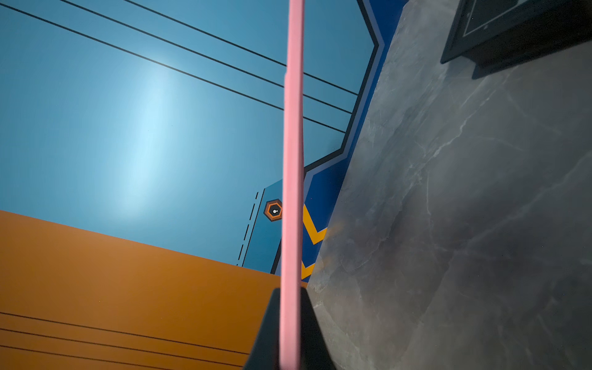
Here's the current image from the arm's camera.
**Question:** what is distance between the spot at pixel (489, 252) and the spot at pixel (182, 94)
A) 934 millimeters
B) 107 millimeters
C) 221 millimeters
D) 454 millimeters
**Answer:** D

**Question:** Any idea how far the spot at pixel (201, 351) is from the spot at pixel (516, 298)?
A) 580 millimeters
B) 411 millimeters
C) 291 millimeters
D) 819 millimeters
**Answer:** A

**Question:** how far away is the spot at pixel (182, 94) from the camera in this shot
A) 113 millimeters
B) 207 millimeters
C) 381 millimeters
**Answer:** C

